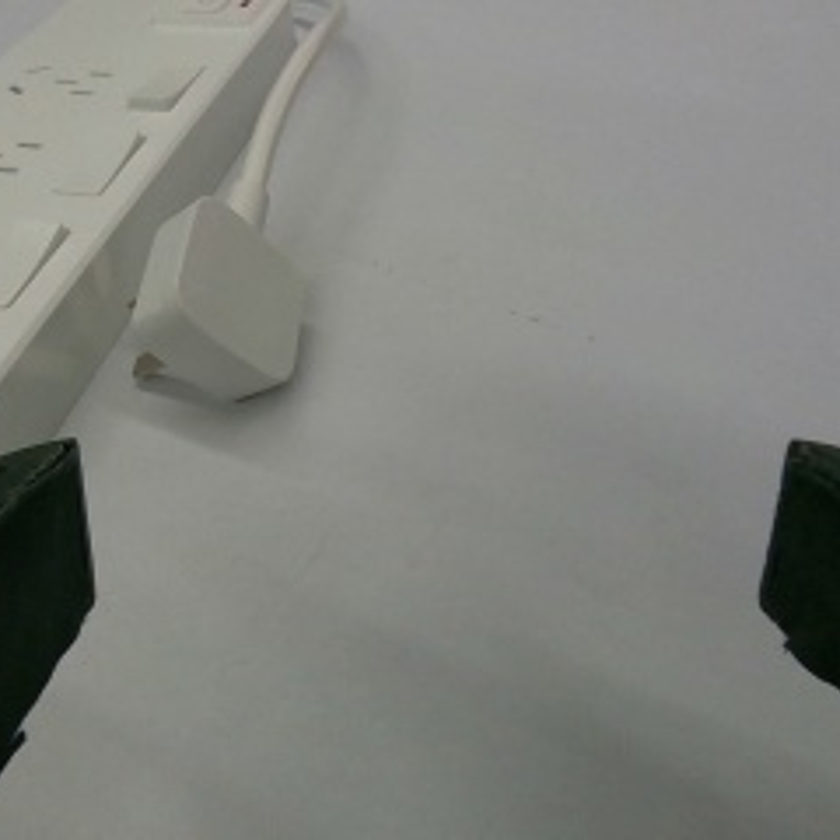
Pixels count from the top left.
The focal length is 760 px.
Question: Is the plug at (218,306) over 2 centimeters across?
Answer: yep

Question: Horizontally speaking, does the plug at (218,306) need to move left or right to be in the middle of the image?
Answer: right

